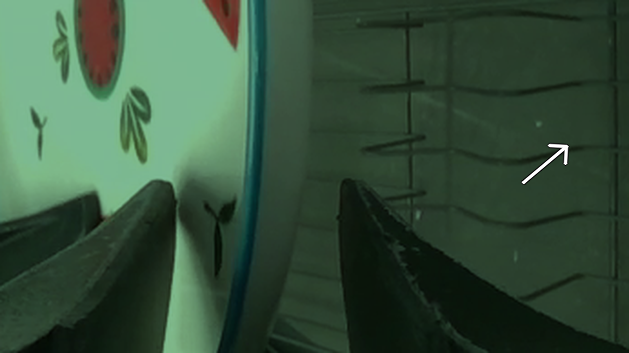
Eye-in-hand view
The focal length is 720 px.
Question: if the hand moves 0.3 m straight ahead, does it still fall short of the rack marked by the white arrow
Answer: no

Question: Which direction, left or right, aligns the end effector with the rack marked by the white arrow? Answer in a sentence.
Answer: For the rack marked by the white arrow, it's right.

